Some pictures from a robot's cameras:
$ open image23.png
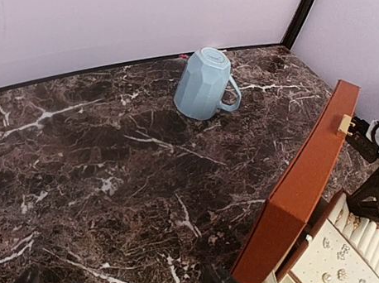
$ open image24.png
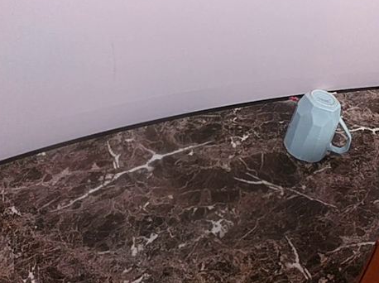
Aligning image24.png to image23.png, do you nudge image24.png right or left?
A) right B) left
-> B) left
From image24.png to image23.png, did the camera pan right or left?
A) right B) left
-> A) right
